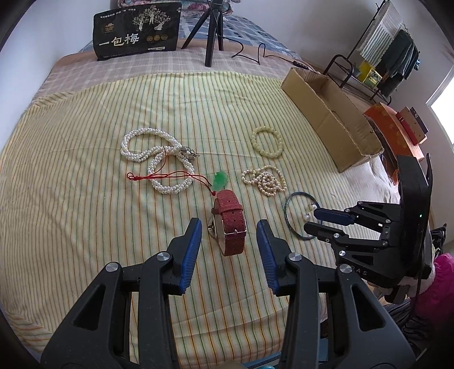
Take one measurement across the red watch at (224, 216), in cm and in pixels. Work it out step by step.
Physical span ~ 6.2 cm
Edge pixels: (220, 191), (232, 255)
Apparent span = sqrt((232 - 220)**2 + (255 - 191)**2) = 65 px
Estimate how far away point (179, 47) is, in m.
0.38
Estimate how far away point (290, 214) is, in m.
0.22
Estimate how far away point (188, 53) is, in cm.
37.1
